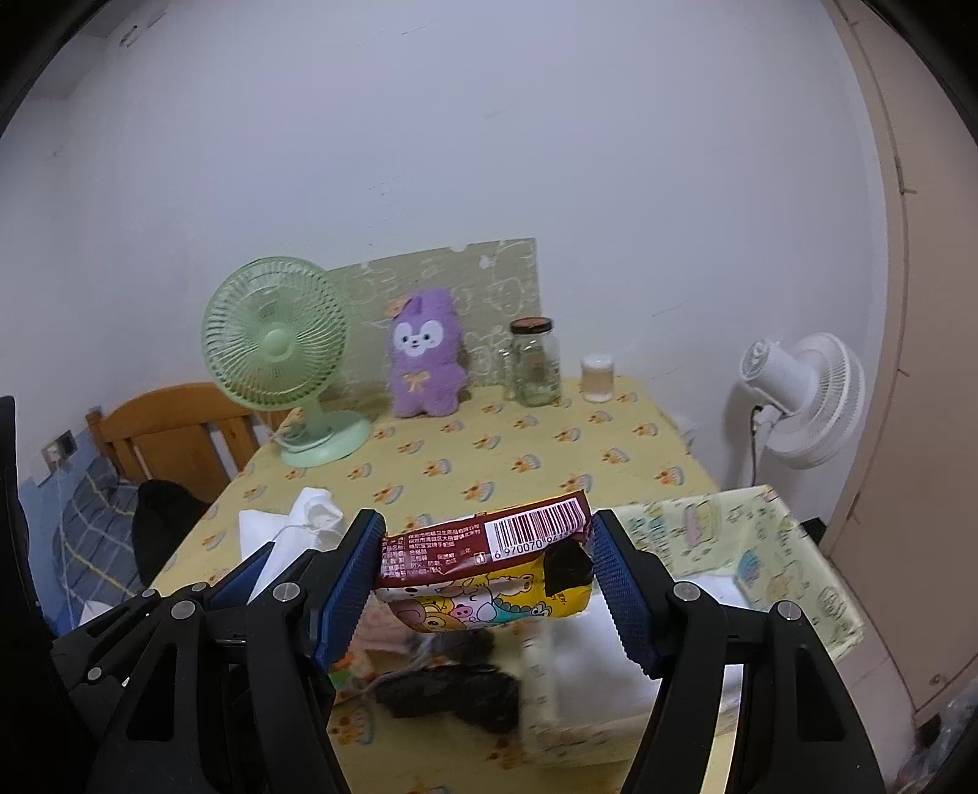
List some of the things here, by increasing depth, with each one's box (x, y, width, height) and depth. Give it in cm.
- white crumpled tissue: [239, 487, 107, 115]; 16.0 cm
- yellow patterned storage box: [521, 486, 342, 279]; 24.0 cm
- green desk fan: [202, 257, 168, 211]; 41.7 cm
- white small container: [581, 354, 33, 49]; 61.3 cm
- glass jar: [499, 317, 63, 90]; 61.8 cm
- purple plush toy: [389, 290, 77, 127]; 62.5 cm

